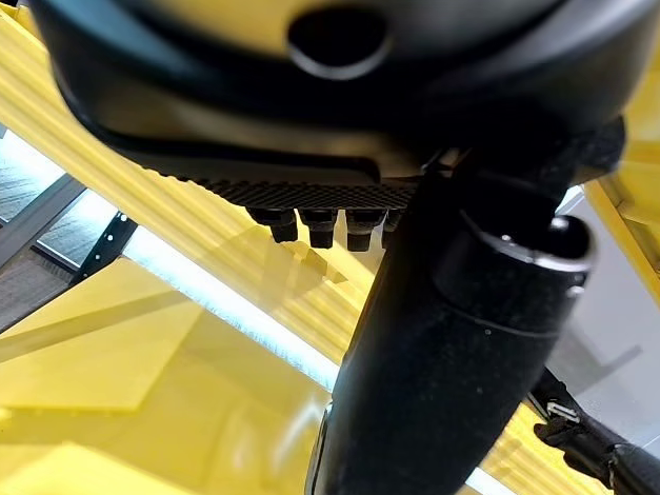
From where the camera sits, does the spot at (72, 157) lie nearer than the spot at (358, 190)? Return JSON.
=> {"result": false}
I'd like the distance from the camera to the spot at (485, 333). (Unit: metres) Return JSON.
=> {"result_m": 0.059}
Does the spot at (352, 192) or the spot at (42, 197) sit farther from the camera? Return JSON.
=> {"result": "spot at (42, 197)"}
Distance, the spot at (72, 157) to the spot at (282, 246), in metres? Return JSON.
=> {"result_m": 0.140}
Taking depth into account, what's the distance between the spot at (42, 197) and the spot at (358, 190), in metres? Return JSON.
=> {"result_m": 0.789}
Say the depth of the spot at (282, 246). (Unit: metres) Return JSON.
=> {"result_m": 0.224}
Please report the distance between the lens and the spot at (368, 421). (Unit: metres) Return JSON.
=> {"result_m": 0.072}
